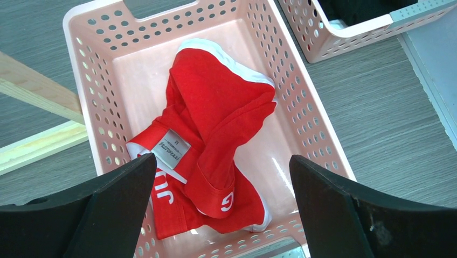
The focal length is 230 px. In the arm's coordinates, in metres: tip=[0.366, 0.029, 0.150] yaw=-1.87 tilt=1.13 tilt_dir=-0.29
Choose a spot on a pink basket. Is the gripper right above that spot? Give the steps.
Pink basket: pixel (123, 48)
Where the gripper would land: (225, 170)
Gap right in the picture ~ -0.132 m
Gap up in the picture ~ 0.161 m
Picture right, in the arm's axes = (cos(yaw), sin(yaw)) = (cos(-1.87), sin(-1.87)) = (-0.295, -0.956)
Picture up, in the arm's axes = (-sin(yaw), cos(yaw)) = (0.956, -0.295)
Move = gap right * picture right + gap up * picture up = -0.132 * (-0.295, -0.956) + 0.161 * (0.956, -0.295) = (0.193, 0.079) m
Target = tip + move = (0.366, 0.029) + (0.193, 0.079) = (0.559, 0.108) m
Distance to move = sqrt(0.193**2 + 0.079**2) = 0.209 m
Lined up (within 0.02 m)? 0.209 >= 0.02, so no
